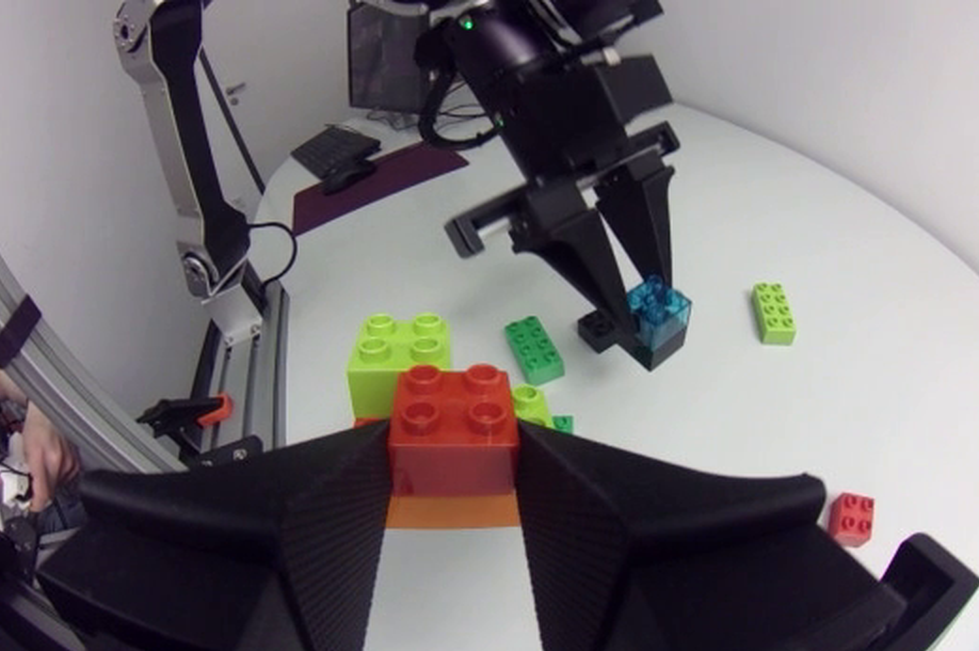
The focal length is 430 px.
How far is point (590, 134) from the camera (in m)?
0.171
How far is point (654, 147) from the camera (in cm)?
21.9
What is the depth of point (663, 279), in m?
0.226
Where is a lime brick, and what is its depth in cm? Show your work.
Position in the image: (394, 345)
Edges: (346, 367), (450, 363)
Size in pixels = √((450 - 346)² + (367 - 363)²) = 104 px
Real size ≈ 3.2 cm
Depth = focal length · real size / size in pixels = 430 · 3.2 / 104 = 13.2 cm
